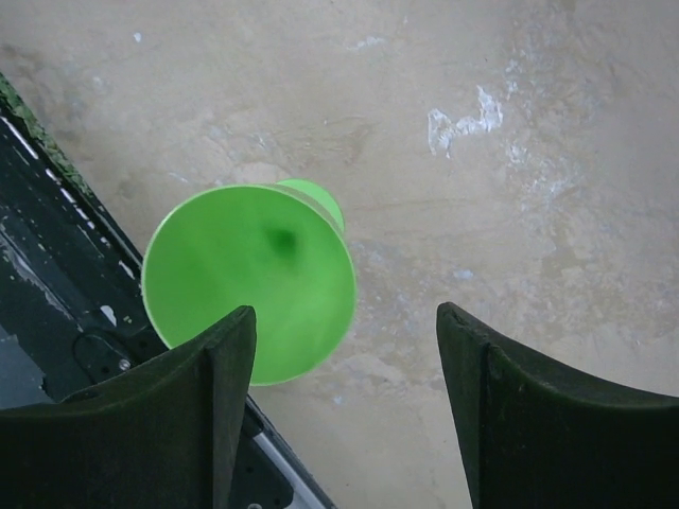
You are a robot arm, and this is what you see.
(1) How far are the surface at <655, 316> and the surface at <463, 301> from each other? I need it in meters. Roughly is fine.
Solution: roughly 0.17 meters
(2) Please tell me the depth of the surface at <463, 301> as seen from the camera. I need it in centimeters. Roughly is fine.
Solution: roughly 34 centimeters
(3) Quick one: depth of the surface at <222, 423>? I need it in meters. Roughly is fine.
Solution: roughly 0.11 meters
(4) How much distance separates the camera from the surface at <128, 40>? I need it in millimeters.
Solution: roughly 293 millimeters
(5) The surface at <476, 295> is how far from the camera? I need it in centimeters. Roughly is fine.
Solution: roughly 34 centimeters
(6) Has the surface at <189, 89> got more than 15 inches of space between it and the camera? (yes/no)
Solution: no
